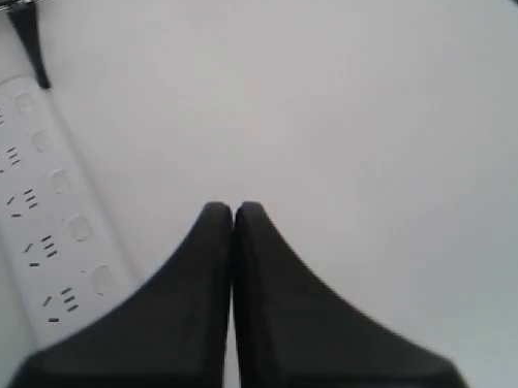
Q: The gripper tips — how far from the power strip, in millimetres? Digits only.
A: 318
